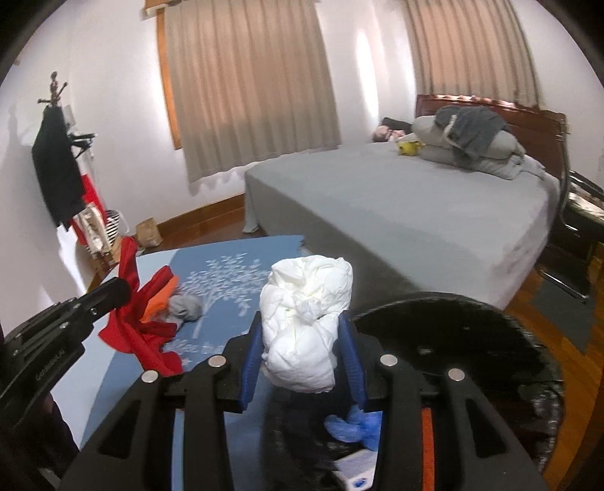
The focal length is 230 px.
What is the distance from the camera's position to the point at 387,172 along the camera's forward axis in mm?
1066

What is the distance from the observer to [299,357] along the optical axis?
0.090 meters

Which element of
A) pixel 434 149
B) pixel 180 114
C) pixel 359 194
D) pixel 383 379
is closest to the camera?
pixel 383 379

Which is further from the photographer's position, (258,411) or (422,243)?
(422,243)

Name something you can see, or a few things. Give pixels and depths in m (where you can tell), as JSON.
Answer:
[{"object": "black trash bin", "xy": [490, 339], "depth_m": 0.223}, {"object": "coat rack", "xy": [56, 158]}, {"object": "blue wad", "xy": [355, 427], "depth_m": 0.256}]

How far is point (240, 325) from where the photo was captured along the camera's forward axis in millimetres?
321

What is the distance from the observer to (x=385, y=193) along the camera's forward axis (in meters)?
0.802

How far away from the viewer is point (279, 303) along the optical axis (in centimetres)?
10.8

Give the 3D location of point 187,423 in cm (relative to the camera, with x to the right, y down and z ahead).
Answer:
(-3.2, 4.6, 4.5)

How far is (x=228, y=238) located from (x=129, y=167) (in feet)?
4.120

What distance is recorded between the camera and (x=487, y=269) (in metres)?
0.393

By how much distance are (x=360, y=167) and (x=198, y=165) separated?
58.99 inches

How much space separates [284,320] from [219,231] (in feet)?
6.751

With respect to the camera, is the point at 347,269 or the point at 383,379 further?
the point at 347,269

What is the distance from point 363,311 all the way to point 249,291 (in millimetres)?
197

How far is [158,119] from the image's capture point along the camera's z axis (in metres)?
1.543

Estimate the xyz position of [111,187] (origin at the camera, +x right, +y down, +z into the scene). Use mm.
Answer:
(-1839, -672, 1575)

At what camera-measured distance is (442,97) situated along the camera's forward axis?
1720 mm
